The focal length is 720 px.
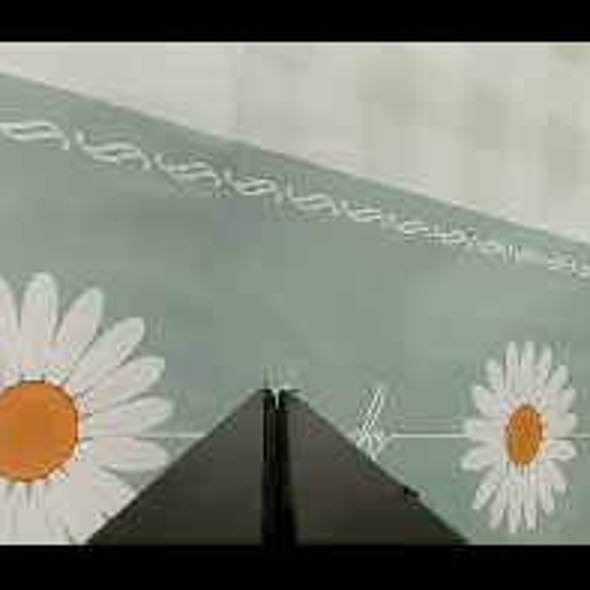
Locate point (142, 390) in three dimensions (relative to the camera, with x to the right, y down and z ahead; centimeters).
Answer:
(-6.4, 4.0, 29.8)

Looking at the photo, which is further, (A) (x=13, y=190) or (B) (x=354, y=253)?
(B) (x=354, y=253)

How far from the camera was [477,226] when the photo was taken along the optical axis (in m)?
0.430

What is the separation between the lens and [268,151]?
0.337 m

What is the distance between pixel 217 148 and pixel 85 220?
7.0cm

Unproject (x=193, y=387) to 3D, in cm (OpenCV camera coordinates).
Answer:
(-4.4, 4.1, 31.3)

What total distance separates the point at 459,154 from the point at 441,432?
0.528 ft

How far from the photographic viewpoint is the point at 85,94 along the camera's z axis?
28.4 cm

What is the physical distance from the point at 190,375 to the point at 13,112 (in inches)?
5.01

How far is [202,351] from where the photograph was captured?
12.43 inches

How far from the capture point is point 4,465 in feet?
0.866

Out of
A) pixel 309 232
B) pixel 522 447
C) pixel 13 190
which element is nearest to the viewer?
pixel 13 190

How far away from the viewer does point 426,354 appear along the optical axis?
1.320 ft

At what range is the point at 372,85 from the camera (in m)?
0.377

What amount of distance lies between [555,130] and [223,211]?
26.4 centimetres

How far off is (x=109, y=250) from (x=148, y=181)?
0.112ft

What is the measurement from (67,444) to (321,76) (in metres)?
0.210

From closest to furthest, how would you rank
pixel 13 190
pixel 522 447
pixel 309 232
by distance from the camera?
pixel 13 190
pixel 309 232
pixel 522 447

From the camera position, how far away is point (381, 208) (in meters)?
0.382

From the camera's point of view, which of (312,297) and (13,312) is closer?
(13,312)

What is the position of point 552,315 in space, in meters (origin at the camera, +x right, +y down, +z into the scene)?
(0.169, 0.014, 0.475)

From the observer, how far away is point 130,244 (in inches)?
11.62

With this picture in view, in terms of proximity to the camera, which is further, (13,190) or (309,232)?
(309,232)
